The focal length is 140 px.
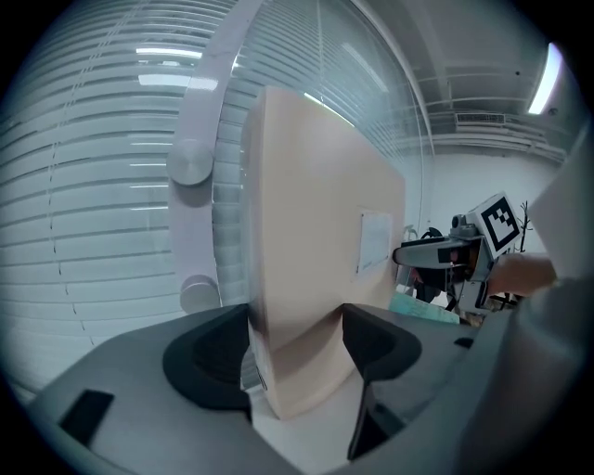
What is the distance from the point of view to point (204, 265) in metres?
0.095

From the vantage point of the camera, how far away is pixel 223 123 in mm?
96

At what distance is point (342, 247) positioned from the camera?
89mm

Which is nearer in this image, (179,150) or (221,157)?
(179,150)

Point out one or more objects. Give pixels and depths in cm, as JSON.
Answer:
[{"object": "box", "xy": [305, 250], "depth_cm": 7.1}]

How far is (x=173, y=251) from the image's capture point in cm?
8.0

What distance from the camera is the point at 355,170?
8.8cm

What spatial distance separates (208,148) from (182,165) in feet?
0.072

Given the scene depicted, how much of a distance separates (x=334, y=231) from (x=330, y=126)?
0.065 meters

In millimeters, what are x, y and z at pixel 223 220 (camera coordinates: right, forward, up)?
(-66, 116, 15)

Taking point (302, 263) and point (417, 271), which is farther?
point (417, 271)

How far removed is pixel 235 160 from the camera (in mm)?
112

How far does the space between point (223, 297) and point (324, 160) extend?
0.148 m

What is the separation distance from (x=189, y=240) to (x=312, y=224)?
0.283 feet

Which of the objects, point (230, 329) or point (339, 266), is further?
point (339, 266)

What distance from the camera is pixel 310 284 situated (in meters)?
0.075

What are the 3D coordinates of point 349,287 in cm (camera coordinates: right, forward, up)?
(3.9, 9.8, -3.7)

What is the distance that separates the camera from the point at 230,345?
5.8cm
